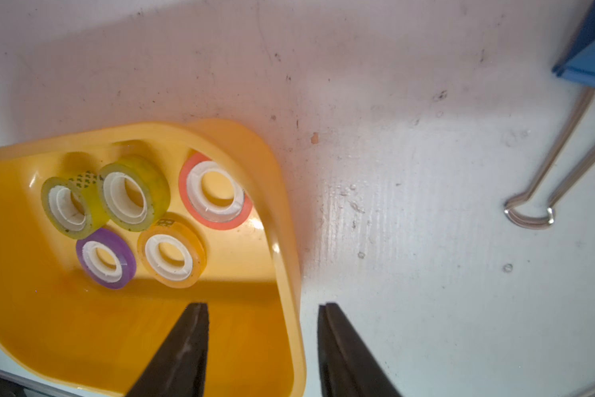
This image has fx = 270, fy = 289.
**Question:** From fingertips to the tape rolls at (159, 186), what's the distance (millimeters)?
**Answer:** 121

